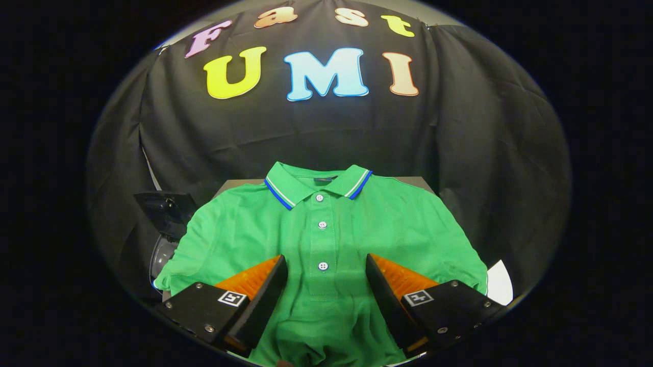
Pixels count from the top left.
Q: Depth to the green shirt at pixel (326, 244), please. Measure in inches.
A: Approximately 6.8 in.
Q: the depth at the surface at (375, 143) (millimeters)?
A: Approximately 768 mm.
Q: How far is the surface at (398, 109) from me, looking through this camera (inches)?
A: Approximately 26.2 in.
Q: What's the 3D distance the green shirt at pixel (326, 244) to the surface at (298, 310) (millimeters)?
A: Approximately 87 mm.
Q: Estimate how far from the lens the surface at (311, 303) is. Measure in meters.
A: Approximately 0.114 m.
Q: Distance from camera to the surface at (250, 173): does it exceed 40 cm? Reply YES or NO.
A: YES.
